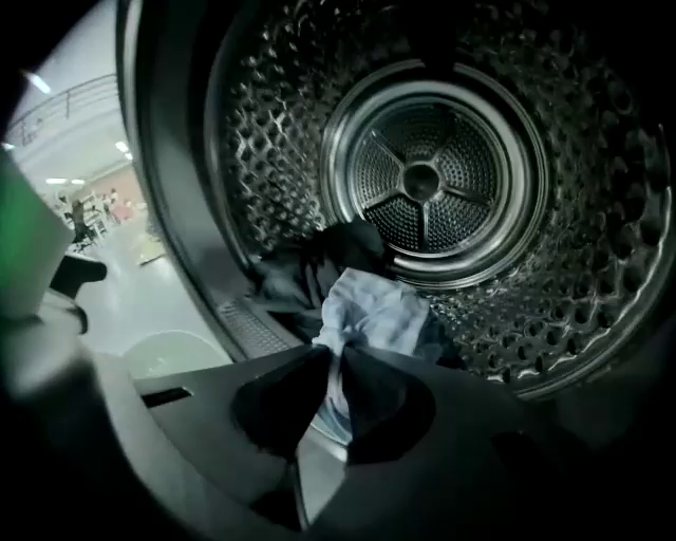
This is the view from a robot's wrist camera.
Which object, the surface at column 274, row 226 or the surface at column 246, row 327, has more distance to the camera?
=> the surface at column 274, row 226
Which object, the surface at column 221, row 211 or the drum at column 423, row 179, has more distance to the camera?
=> the drum at column 423, row 179
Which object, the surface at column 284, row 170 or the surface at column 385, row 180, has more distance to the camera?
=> the surface at column 385, row 180
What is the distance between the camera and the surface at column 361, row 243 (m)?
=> 0.370 m
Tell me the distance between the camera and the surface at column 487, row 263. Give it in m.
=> 0.297 m
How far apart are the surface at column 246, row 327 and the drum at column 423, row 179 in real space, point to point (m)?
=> 0.475 m
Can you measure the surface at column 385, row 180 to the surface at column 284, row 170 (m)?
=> 0.264 m
